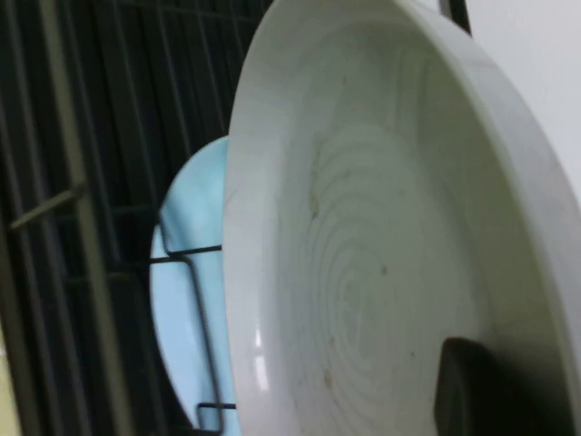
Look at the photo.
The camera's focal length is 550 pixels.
Prompt: What depth would a depth sensor at the camera report for point (471, 386)? In cm, please.
Response: 9.3

Prompt: How far away from the viewer does point (223, 29) sit? In cm, please.
Response: 39.7

Prompt: I want the depth gap: how far behind point (514, 412) is point (447, 390)? In cm, please.
Response: 2.2

Prompt: How far is point (471, 355) from where the picture was taken? In cm, please.
Response: 10.4

Prompt: How far into the scene is point (93, 69), counting from the camera? In cm, please.
Response: 32.8

Prompt: How far does the camera sit from point (187, 125)? In cm, please.
Response: 36.8

